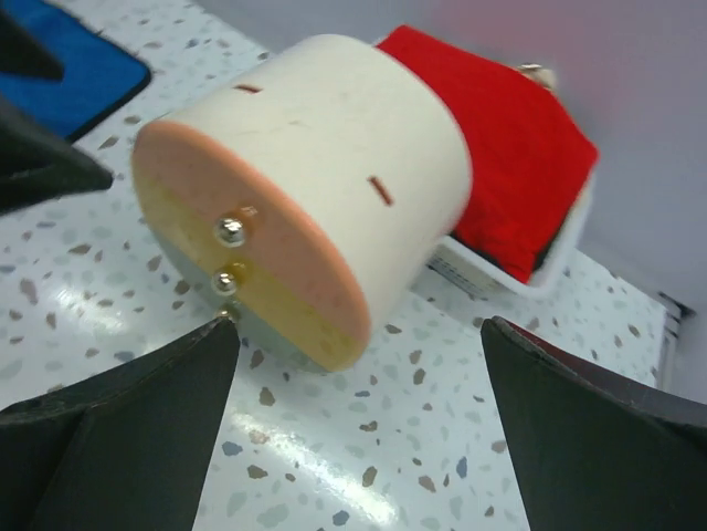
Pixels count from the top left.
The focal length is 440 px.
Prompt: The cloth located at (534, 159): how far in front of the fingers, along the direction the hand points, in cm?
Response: Approximately 34.7 cm.

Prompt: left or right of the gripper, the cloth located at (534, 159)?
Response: Pretty sure it's right.

